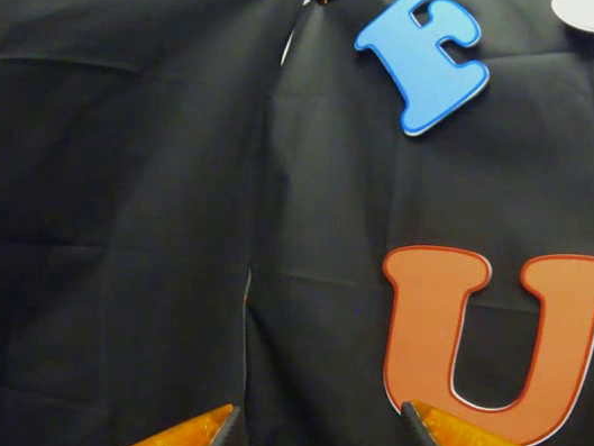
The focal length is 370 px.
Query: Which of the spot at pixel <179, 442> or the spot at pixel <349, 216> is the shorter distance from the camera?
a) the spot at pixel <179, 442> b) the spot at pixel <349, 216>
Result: a)
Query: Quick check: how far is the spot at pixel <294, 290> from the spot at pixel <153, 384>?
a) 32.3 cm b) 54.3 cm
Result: a)
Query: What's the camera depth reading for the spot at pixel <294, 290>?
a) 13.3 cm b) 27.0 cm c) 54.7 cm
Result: c)
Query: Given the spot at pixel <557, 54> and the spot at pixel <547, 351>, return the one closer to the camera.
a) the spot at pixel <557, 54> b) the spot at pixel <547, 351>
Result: b)
